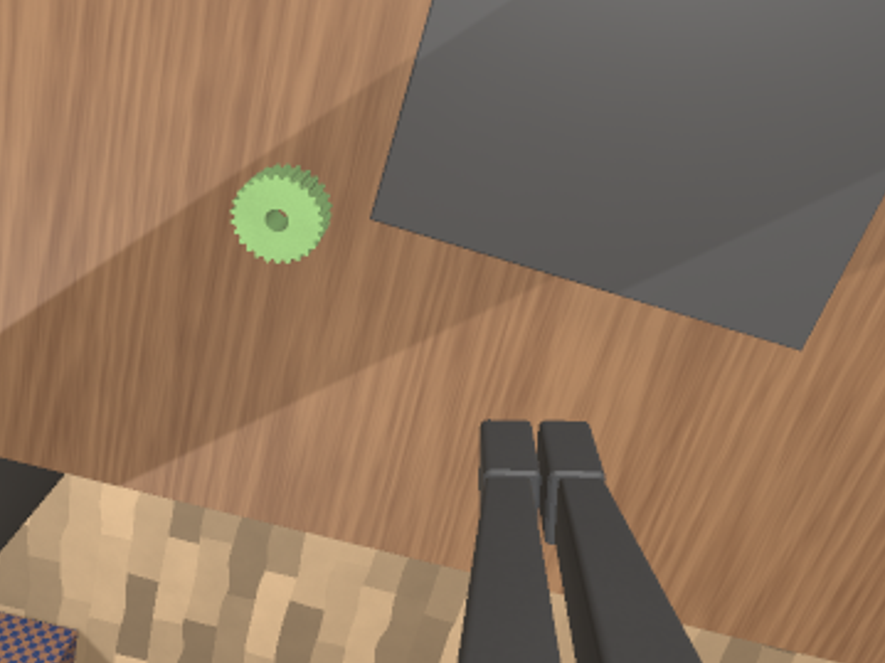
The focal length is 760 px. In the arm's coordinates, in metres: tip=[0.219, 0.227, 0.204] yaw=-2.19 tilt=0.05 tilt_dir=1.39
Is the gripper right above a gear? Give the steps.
Gear: at (274, 225)
Where the gripper would land: (512, 228)
Gap right in the image ≈ -0.081 m
Gap up in the image ≈ -0.009 m
Image right, in the arm's axes = (cos(yaw), sin(yaw)) = (cos(-2.19), sin(-2.19)) = (-0.580, -0.814)
Image up, in the arm's axes = (-sin(yaw), cos(yaw)) = (0.814, -0.580)
Move = gap right × image right + gap up × image up = -0.081 × (-0.580, -0.814) + (-0.009) × (0.814, -0.580) = (0.040, 0.071) m
Goal = tip + move = (0.219, 0.227) + (0.040, 0.071) = (0.259, 0.298) m
Length of the move = √(0.040² + 0.071²) = 0.081 m
Lined up (within 0.02 m)? 0.081 ≥ 0.02, so no
